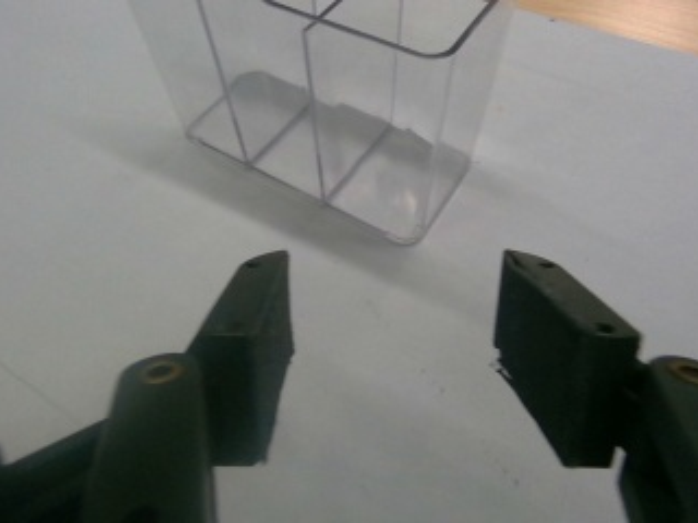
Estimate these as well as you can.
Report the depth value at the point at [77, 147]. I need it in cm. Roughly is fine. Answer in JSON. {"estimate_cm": 23}
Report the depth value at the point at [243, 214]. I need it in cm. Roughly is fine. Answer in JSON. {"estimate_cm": 20}
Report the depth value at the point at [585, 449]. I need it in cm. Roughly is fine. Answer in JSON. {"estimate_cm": 7}
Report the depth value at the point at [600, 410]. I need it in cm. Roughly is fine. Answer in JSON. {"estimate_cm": 7}
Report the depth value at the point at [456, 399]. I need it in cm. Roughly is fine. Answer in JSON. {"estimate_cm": 16}
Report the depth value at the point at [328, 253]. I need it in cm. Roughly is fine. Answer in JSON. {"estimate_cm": 19}
